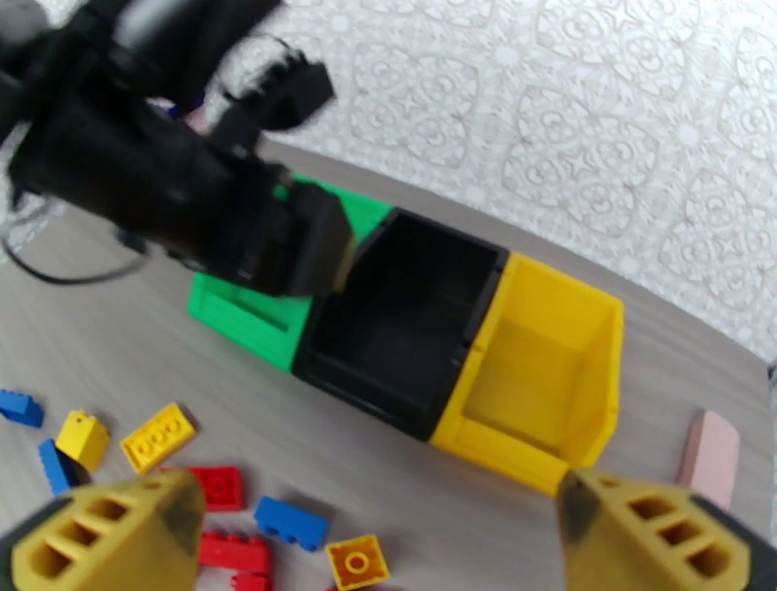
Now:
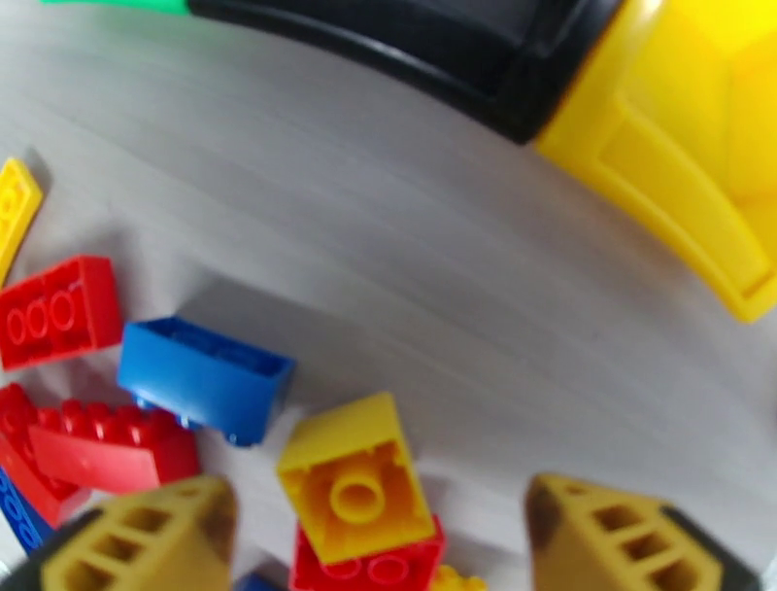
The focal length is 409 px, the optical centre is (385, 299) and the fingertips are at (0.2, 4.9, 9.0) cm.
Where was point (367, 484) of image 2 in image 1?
[361, 557]
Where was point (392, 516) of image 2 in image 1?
[372, 573]
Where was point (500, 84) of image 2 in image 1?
[415, 420]
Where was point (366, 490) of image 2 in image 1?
[360, 559]
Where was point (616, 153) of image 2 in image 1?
[461, 437]
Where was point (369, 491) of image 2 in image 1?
[362, 560]
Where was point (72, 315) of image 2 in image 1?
[224, 490]
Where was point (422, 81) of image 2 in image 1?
[385, 419]
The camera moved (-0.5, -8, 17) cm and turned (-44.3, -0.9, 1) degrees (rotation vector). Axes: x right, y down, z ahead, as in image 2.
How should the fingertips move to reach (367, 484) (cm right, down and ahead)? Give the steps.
In image 1: (361, 557)
Lens distortion: too large to triangulate
Depth ~ 9.3 cm
Right of the camera ~ -0.4 cm
Down from the camera ~ 4.6 cm
From the fingertips = (right, down, depth) - fingertips = (-0.4, 4.6, 9.3) - (0.2, 4.9, 9.0) = (-0.6, -0.3, 0.3) cm
If I closed now, would that point be between the fingertips? yes
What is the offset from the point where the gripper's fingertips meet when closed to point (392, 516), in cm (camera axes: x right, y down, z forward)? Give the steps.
In image 1: (372, 573)
Lens distortion: too large to triangulate
Depth ~ 9.7 cm
Right of the camera ~ 0.2 cm
Down from the camera ~ 5.8 cm
From the fingertips = (right, down, depth) - fingertips = (0.2, 5.8, 9.7) - (0.2, 4.9, 9.0) = (0.0, 0.9, 0.7) cm
If I closed now, would that point be between the fingertips? maybe
